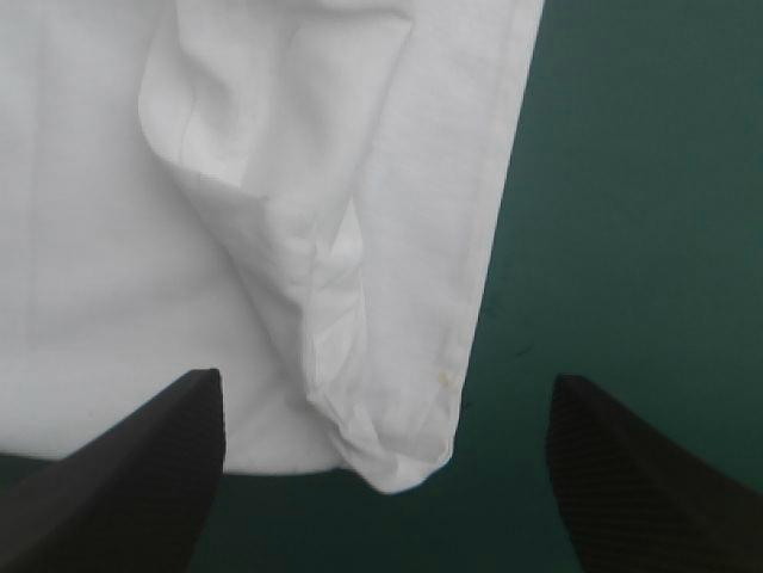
[request] I need to line up with the T-shirt at column 97, row 239. How far sideways, in inches? Reply in plain English.
[reply] About 3.8 inches to the left.
[request] How far does the arm still need to advance before the fingertips are even with the T-shirt at column 97, row 239, in inches? Reply in plain English.
[reply] Close to 3.4 inches.
